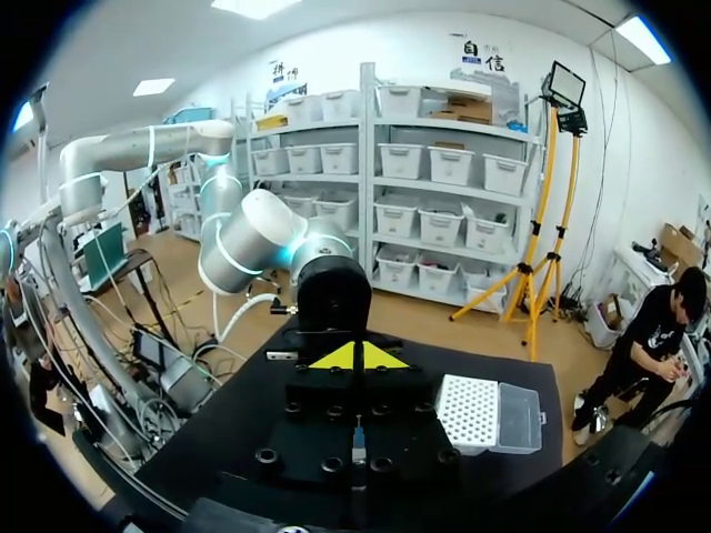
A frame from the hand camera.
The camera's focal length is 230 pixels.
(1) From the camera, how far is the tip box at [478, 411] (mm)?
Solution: Approximately 275 millimeters.
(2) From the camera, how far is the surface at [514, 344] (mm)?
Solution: Approximately 1350 millimeters.
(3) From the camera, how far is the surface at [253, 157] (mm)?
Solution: Approximately 1894 millimeters.
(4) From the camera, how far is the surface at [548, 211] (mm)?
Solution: Approximately 1444 millimeters.
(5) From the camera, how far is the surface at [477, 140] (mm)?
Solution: Approximately 1501 millimeters.
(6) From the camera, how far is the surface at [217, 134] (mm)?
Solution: Approximately 445 millimeters.
